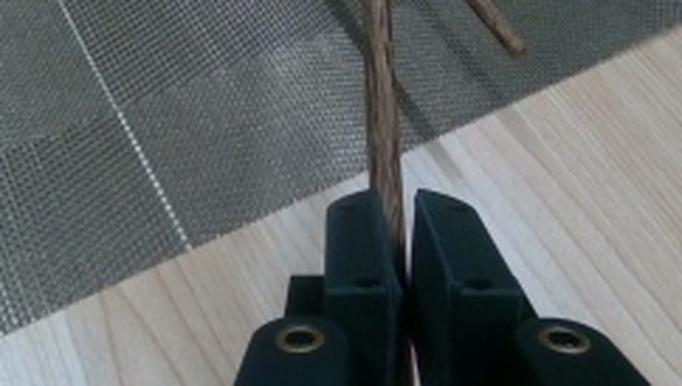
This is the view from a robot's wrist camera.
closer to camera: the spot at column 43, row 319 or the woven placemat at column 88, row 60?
spot at column 43, row 319
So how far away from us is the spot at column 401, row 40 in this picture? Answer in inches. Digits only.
8
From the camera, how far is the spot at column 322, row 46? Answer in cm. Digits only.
20
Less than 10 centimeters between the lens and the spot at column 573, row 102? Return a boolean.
false
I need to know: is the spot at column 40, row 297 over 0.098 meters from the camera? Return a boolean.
true
